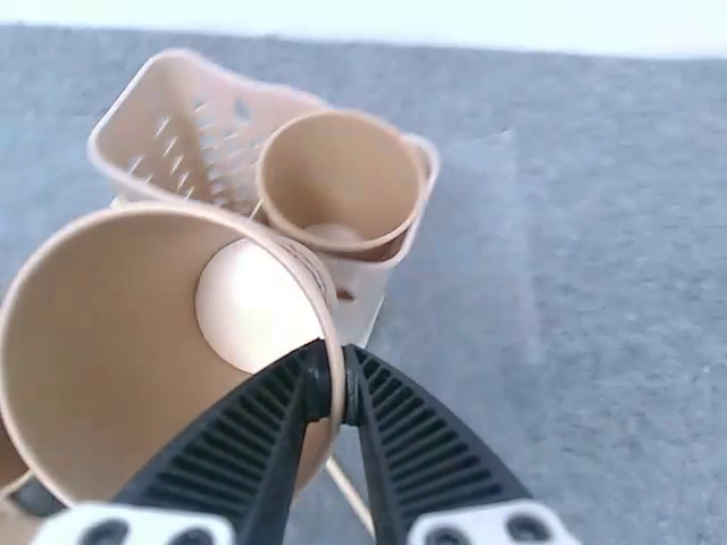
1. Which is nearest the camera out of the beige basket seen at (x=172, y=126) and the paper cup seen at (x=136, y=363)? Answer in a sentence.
Out of the beige basket seen at (x=172, y=126) and the paper cup seen at (x=136, y=363), closest to the camera is the paper cup.
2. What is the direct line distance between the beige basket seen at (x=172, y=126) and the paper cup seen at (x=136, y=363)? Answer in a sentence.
The distance from the beige basket seen at (x=172, y=126) to the paper cup seen at (x=136, y=363) is 15.3 centimetres.
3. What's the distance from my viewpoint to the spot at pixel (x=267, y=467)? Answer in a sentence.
The depth at the spot at pixel (x=267, y=467) is 9.1 centimetres.
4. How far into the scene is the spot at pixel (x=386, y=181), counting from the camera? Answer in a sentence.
From where the picture was taken, the spot at pixel (x=386, y=181) is about 25.0 centimetres away.
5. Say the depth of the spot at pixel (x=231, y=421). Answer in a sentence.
The depth at the spot at pixel (x=231, y=421) is 9.7 centimetres.
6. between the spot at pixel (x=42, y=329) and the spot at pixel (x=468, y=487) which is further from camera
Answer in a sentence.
Between the spot at pixel (x=42, y=329) and the spot at pixel (x=468, y=487), the greater distance from the camera belongs to the spot at pixel (x=42, y=329).
